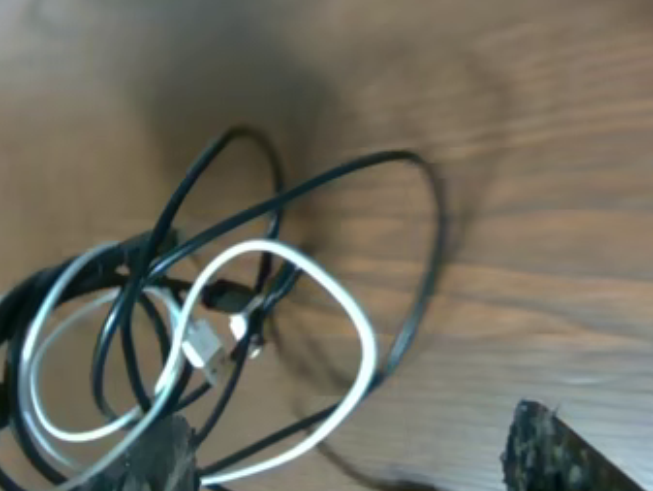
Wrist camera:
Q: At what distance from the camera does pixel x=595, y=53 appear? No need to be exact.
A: roughly 24 centimeters
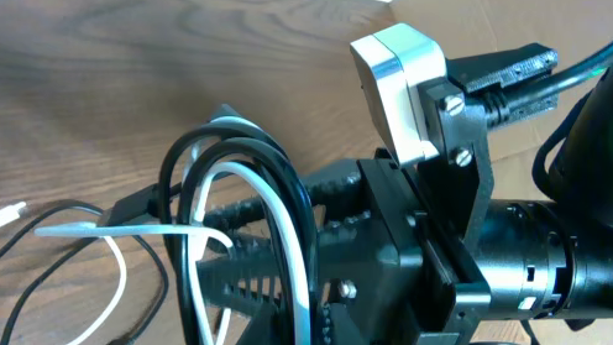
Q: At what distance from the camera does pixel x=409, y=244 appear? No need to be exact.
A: roughly 15 centimeters
